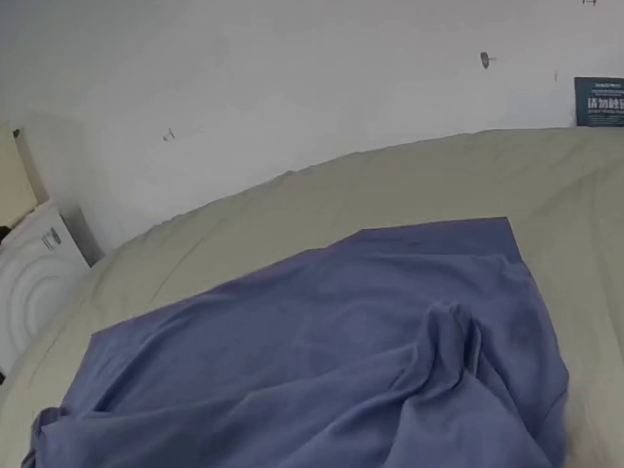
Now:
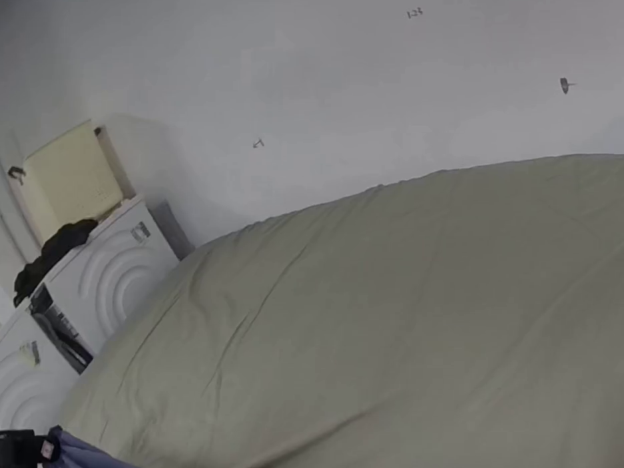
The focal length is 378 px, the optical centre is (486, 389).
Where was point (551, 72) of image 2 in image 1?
[470, 47]
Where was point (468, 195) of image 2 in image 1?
[378, 169]
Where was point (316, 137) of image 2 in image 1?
[226, 125]
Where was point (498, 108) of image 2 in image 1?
[414, 85]
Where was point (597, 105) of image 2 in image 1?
[519, 80]
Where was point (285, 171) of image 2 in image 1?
[194, 163]
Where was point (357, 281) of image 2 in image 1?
[250, 259]
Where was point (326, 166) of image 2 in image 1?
[236, 156]
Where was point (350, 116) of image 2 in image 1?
[262, 100]
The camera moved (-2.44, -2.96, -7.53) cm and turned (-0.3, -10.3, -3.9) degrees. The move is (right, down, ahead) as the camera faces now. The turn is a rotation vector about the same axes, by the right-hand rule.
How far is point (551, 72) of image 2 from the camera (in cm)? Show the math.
In image 1: (470, 47)
Lens distortion: too large to triangulate
Depth by eye ~ 74.7 cm
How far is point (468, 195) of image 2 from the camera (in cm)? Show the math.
In image 1: (378, 169)
Lens distortion: too large to triangulate
Depth by eye ~ 73.3 cm
